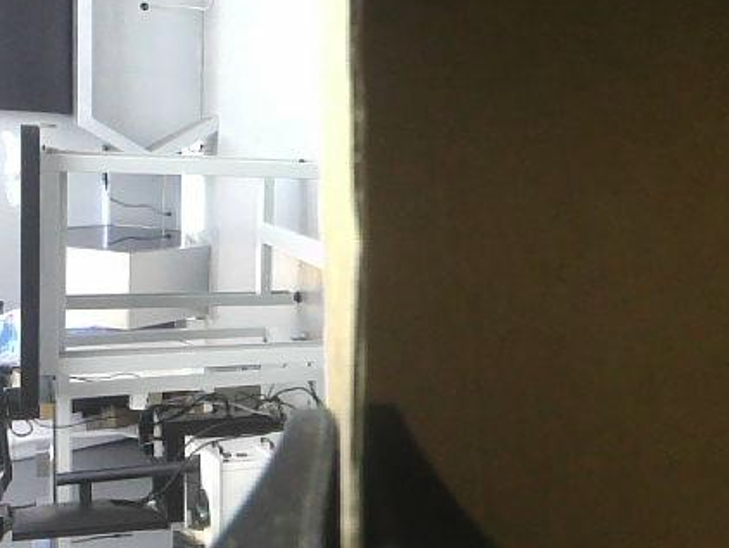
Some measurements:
please estimate depth for pixel (x=85, y=384)
I need it in cm. Say it as you would aloud.
Answer: two hundred forty-one centimetres
Depth to pixel (x=220, y=14), please. I need it in cm. Say it as you would aloud.
Answer: four hundred thirty-nine centimetres
With pixel (x=225, y=415) as zero, what's the depth of pixel (x=156, y=33) (cm)? Say it as you would aloud.
Answer: one hundred eighty-one centimetres
dist pixel (x=220, y=14) to pixel (x=189, y=374) (cm)? Say it as you would aloud.
Answer: two hundred forty-three centimetres
How far is pixel (x=156, y=33) to pixel (x=85, y=384) (cm)? Say it as you would aloud.
Answer: two hundred seventy-three centimetres
does the camera sit more than 200 centimetres from pixel (x=40, y=450)
Answer: yes
